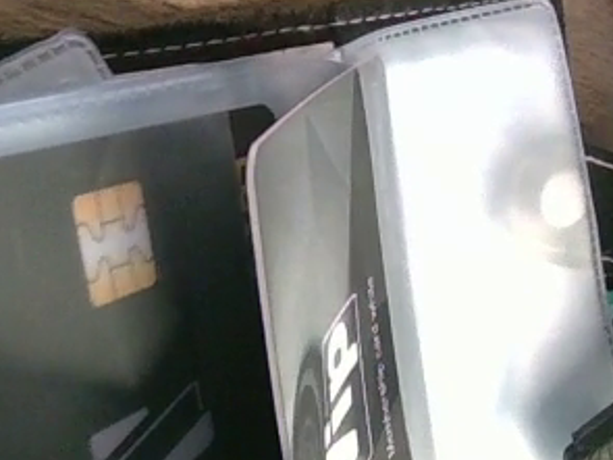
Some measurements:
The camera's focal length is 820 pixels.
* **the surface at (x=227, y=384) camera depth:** 88 mm
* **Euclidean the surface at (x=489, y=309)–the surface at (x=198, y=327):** 57 mm
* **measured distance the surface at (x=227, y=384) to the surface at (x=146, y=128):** 28 mm
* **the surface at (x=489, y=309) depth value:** 126 mm
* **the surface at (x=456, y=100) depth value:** 119 mm
